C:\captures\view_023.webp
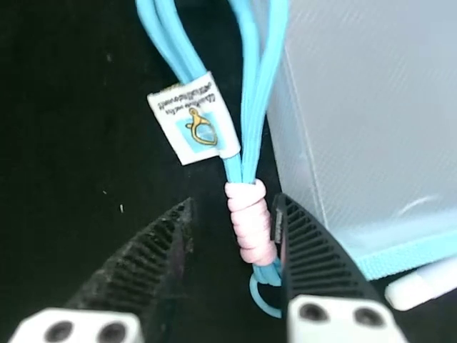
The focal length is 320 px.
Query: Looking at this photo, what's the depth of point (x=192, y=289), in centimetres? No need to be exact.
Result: ~14 cm
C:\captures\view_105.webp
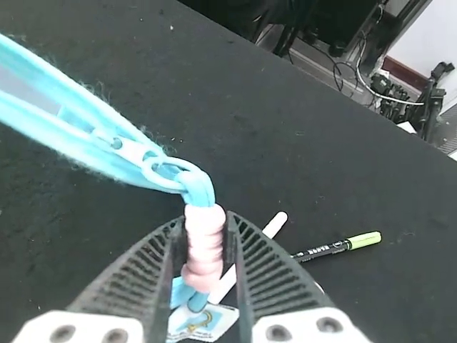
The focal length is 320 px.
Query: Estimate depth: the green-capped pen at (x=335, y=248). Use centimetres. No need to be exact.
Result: ~33 cm
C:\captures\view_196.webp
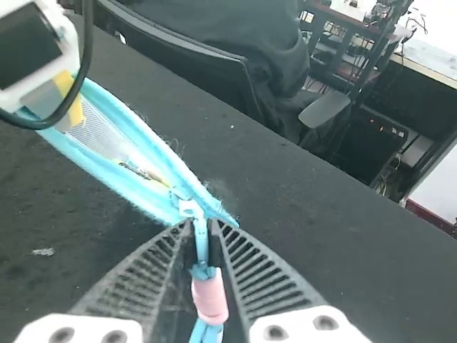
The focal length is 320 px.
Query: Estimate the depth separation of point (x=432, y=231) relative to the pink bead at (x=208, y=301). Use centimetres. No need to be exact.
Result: ~24 cm
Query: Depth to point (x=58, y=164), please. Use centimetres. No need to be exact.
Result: ~35 cm
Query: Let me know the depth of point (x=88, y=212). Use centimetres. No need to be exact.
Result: ~31 cm
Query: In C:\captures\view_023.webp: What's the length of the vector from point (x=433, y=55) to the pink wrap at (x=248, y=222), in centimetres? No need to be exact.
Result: ~10 cm
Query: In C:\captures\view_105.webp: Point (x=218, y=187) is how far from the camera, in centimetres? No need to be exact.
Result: ~34 cm
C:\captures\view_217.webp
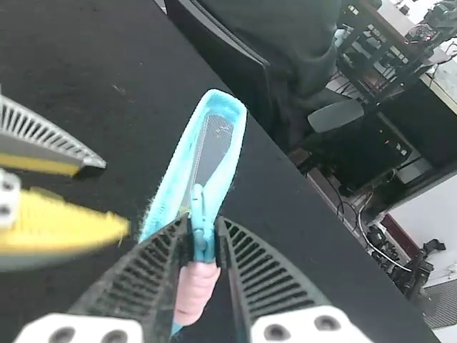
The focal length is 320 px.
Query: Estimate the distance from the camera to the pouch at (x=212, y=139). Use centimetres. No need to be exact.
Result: ~17 cm
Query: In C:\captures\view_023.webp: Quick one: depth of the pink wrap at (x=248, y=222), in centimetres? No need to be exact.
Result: ~12 cm
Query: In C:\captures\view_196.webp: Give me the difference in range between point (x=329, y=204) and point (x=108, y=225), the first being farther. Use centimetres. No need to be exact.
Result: ~8 cm
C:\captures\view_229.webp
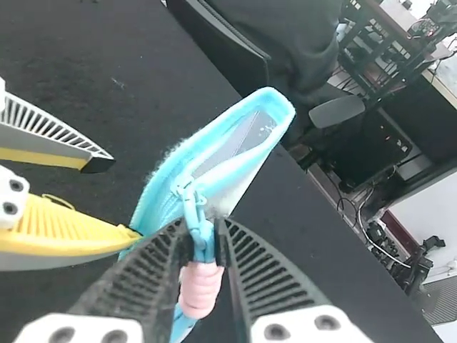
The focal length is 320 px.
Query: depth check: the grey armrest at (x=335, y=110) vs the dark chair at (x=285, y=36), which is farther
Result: the grey armrest
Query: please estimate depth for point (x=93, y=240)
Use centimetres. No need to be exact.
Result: ~14 cm
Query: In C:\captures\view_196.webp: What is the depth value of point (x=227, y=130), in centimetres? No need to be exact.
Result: ~46 cm
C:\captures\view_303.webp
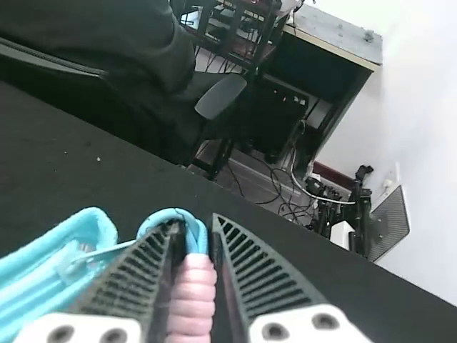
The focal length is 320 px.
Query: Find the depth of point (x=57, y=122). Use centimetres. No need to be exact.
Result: ~42 cm
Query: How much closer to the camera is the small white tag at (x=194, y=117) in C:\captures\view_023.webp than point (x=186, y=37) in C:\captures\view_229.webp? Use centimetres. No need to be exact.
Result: 43 cm
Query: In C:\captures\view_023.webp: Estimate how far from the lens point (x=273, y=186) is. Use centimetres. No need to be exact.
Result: ~14 cm
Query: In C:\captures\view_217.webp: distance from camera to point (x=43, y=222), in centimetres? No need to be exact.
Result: ~13 cm
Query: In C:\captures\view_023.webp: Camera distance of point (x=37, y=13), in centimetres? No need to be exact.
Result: ~12 cm
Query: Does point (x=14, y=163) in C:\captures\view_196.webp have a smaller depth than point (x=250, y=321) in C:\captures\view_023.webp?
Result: no
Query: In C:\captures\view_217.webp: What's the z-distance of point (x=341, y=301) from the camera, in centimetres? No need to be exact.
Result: ~41 cm
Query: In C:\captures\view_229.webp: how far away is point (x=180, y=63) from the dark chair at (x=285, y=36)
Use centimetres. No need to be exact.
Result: ~26 cm
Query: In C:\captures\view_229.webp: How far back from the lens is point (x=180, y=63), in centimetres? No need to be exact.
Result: ~51 cm
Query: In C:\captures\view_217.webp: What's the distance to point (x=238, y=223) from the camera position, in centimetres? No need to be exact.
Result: ~40 cm
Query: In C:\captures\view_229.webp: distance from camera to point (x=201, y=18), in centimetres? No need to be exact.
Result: ~61 cm
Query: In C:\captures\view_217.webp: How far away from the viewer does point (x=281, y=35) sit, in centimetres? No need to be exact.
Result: ~65 cm
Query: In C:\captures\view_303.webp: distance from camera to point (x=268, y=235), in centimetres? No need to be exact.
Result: ~38 cm
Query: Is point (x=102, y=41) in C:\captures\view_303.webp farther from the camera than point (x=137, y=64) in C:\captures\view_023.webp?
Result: yes
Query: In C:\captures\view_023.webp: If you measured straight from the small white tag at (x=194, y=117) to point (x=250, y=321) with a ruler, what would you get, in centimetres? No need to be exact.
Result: ~9 cm
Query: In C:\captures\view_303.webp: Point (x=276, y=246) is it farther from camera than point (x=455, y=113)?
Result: no
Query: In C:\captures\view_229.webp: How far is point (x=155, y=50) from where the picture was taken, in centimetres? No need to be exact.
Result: ~50 cm
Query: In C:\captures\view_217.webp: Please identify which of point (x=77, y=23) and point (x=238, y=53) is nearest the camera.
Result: point (x=77, y=23)
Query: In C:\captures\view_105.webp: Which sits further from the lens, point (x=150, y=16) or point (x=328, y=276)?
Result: point (x=150, y=16)
